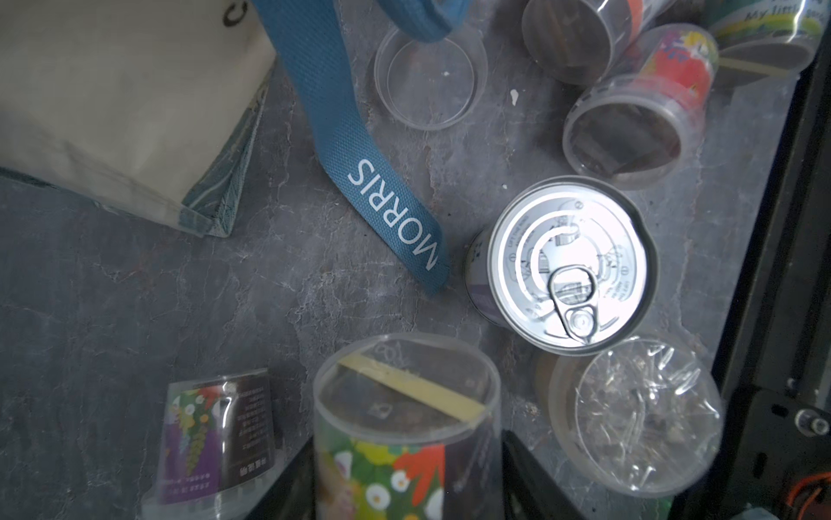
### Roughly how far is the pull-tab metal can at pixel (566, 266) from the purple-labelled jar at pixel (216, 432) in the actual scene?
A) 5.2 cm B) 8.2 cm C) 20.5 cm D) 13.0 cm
C

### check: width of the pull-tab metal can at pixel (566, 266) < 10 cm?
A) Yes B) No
A

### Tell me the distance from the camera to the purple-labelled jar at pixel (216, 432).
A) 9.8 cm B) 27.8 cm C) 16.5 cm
C

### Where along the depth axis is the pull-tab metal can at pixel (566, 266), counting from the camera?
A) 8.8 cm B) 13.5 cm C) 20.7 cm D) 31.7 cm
B

